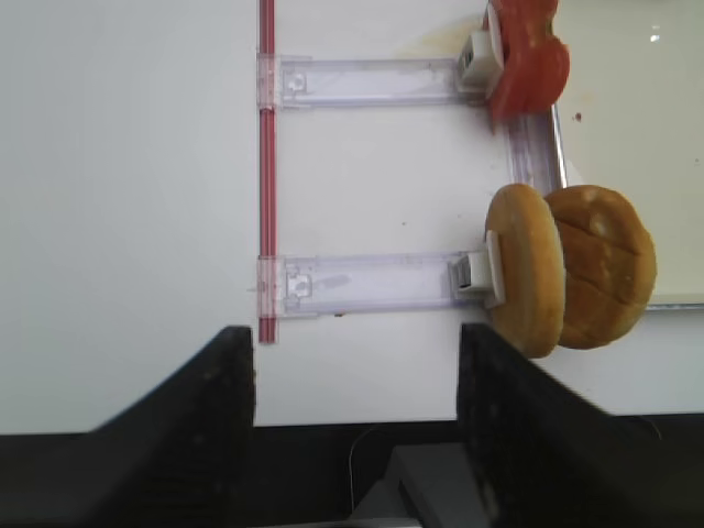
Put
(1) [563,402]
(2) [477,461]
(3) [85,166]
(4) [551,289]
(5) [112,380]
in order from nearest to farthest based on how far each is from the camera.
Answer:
(1) [563,402] < (2) [477,461] < (4) [551,289] < (5) [112,380] < (3) [85,166]

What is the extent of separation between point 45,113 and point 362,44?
215 millimetres

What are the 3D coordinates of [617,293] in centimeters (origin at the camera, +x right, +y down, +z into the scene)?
(12.9, 2.7, 26.5)

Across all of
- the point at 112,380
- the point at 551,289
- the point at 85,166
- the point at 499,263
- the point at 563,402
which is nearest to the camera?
the point at 563,402

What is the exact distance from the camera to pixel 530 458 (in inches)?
3.08

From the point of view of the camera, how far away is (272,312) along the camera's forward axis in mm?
330

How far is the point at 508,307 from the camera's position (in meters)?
0.281

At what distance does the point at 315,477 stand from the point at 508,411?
32.1cm

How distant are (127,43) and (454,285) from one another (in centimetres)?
27.2

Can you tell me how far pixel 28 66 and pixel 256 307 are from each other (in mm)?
225

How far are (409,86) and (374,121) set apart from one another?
3.6cm

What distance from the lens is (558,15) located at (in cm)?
38.2

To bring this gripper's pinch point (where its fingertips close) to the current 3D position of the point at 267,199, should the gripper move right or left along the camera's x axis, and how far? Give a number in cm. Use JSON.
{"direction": "left", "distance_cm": 5.6}

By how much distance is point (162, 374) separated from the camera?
1.054 ft

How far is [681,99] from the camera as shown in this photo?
0.370 m

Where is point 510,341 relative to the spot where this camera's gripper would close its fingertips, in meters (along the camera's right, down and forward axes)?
(0.081, 0.026, 0.161)

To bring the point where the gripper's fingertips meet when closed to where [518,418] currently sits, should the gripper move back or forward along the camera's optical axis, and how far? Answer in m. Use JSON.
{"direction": "back", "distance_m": 0.038}

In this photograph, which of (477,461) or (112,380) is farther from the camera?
(112,380)

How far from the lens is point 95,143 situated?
35.1 cm

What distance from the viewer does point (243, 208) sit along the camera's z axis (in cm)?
34.5

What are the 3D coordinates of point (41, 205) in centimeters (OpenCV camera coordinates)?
(-19.6, -2.1, 34.1)

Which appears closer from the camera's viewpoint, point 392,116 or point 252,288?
point 252,288

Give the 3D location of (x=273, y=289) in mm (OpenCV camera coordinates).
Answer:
(-50, 32, 333)

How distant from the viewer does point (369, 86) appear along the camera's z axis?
0.367 m

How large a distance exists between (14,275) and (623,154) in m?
0.394

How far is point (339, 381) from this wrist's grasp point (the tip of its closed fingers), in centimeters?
21.1

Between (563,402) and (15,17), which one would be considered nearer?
(563,402)
